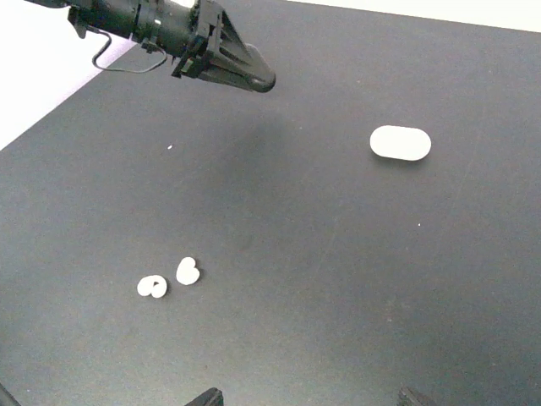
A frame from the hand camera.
Depth to the spot at pixel (230,33), please. I'd estimate 17.0 inches.
The spot at pixel (291,52) — depth? It's roughly 23.5 inches from the lens.
How far off is the spot at pixel (500,229) from whoever took this picture? I'd say 13.2 inches.
